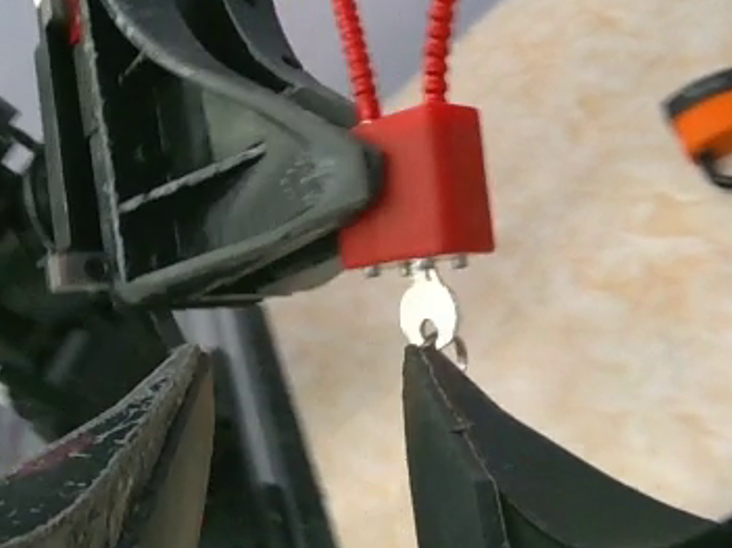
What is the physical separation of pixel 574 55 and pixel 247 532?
0.386 m

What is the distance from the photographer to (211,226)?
206 millimetres

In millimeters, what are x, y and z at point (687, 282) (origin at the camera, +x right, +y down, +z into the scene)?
(155, 4, 400)

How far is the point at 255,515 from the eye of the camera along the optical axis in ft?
1.579

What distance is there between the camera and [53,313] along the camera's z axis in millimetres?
340

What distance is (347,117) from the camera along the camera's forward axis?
0.675 feet

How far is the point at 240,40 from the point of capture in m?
0.236

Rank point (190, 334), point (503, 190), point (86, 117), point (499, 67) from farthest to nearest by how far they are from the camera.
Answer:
point (190, 334) → point (499, 67) → point (503, 190) → point (86, 117)

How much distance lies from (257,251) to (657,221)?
12.00 inches

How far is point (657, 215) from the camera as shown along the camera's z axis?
43.7 centimetres

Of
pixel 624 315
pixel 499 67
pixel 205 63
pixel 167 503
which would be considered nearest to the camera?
pixel 167 503

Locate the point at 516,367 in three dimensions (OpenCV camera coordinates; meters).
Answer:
(0.079, 0.049, 0.436)

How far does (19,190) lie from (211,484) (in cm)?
27.9

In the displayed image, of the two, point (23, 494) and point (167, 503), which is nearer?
point (23, 494)

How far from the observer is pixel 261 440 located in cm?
53.5

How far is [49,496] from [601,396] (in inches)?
13.58

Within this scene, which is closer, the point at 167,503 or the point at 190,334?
the point at 167,503

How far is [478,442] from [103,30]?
0.570ft

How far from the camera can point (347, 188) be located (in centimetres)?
16.9

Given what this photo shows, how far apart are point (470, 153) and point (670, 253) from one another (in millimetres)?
285

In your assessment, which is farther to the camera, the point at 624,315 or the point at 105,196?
the point at 624,315

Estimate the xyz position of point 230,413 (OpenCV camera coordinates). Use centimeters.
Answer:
(-9.4, 9.7, 56.7)

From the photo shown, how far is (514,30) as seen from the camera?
2.125 feet
